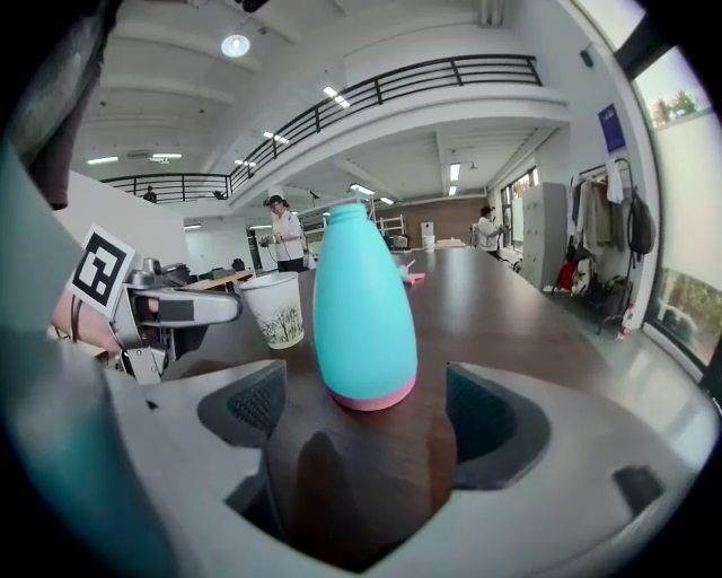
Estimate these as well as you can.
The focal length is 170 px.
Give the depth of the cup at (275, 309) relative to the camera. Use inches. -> The z-distance from the camera to the cup at (275, 309) is 7.7 inches.
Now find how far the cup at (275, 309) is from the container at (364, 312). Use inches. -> Taking depth into account, the container at (364, 312) and the cup at (275, 309) are 5.4 inches apart.
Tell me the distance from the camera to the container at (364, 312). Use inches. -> Measured from the camera, the container at (364, 312) is 4.5 inches away.
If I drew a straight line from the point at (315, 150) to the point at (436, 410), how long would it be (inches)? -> The vector from the point at (315, 150) to the point at (436, 410) has a length of 131.9 inches.
